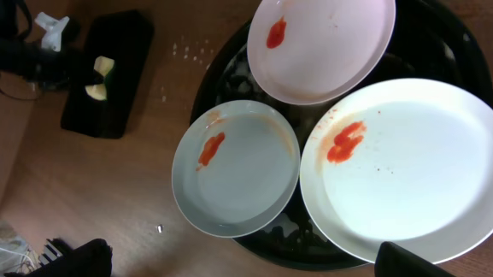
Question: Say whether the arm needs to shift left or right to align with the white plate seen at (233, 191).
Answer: Left.

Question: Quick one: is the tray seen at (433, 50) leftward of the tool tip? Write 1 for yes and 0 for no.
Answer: 0

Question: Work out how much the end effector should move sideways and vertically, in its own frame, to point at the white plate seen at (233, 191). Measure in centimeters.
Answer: Left 1.3 cm / down 13.6 cm.

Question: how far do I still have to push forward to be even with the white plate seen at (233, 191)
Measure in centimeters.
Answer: 25.3 cm.

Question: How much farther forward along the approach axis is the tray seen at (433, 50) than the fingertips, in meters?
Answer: 0.244 m.

